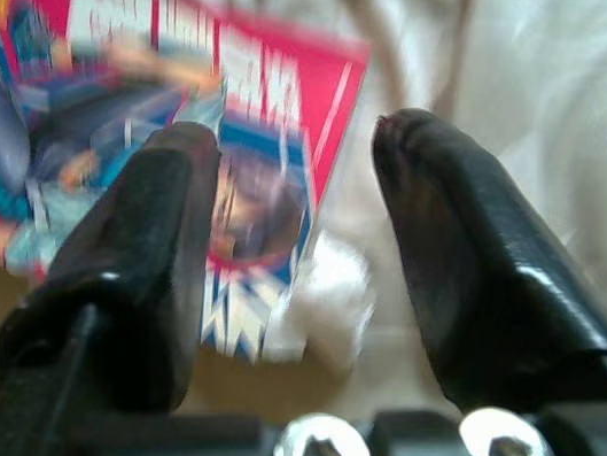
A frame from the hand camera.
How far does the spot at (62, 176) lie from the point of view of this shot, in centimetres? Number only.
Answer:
20.1
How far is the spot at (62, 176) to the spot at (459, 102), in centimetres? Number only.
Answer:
18.4
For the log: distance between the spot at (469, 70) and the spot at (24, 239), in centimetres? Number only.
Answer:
21.6
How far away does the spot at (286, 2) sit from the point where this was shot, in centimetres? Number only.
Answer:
22.9
